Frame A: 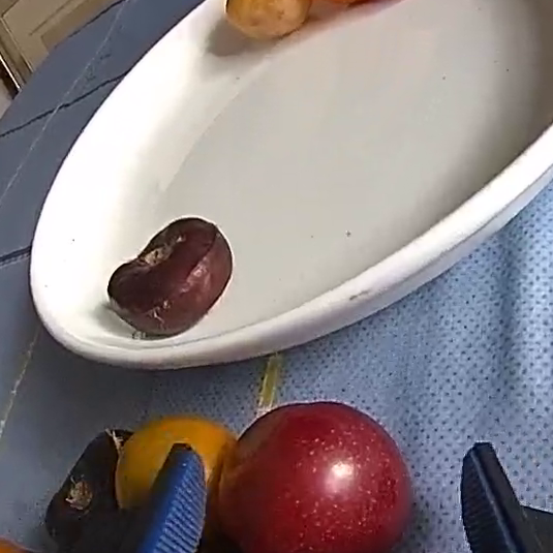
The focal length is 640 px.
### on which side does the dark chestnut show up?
left

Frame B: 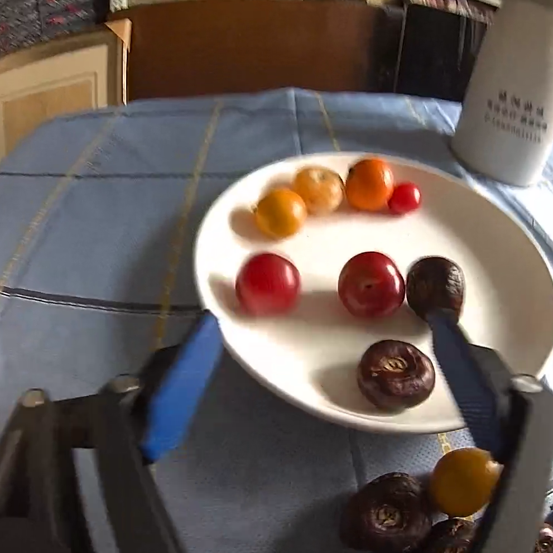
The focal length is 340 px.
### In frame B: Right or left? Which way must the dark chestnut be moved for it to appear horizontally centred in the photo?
left

